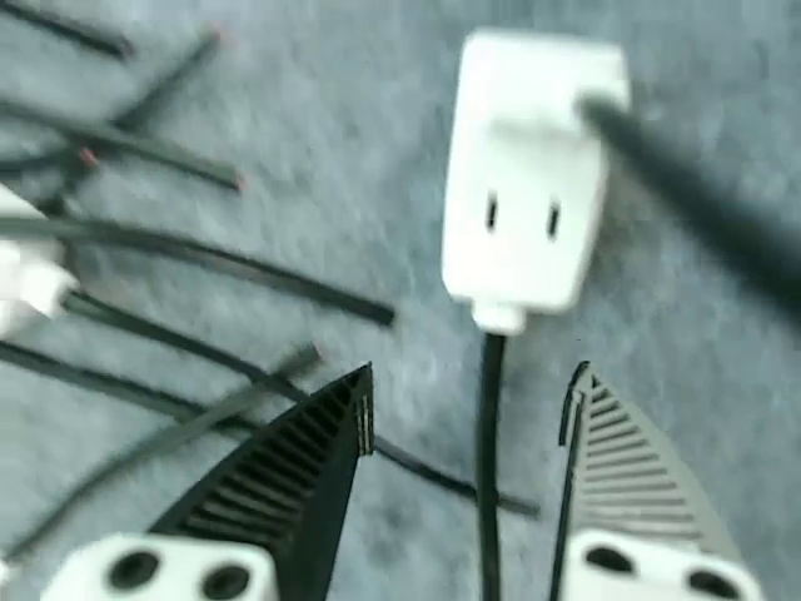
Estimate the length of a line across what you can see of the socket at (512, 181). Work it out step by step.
Real size ≈ 3.0 cm
Edge pixels: (447, 174), (605, 193)
Size in pixels = √((605 - 447)² + (193 - 174)²) = 159 px
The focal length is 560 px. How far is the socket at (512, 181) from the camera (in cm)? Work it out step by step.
Depth = focal length · real size / size in pixels = 560 · 3.0 / 159 = 10.6 cm
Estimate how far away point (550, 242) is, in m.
0.110
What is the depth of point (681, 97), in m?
0.117
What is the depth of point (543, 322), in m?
0.136
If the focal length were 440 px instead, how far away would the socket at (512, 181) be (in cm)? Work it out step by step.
Depth = focal length · real size / size in pixels = 440 · 3.0 / 159 = 8.3 cm
